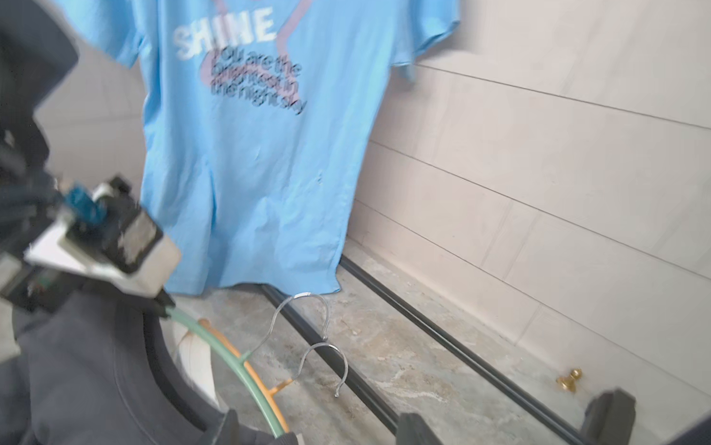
the surface at column 677, row 329 depth from viewpoint (inches) = 16.7
the surface at column 678, row 301 depth from viewpoint (inches) = 16.5
the surface at column 598, row 77 depth from viewpoint (inches) = 16.1
the surface at column 400, row 403 depth from viewpoint (inches) = 16.5
the surface at column 327, row 192 depth from viewpoint (inches) = 21.7
the surface at column 194, row 419 depth from viewpoint (inches) = 9.2
straight-line distance the surface at column 598, row 77 to the surface at column 327, row 192 (inches) = 14.4
the surface at column 111, row 123 camera depth (inches) = 24.0
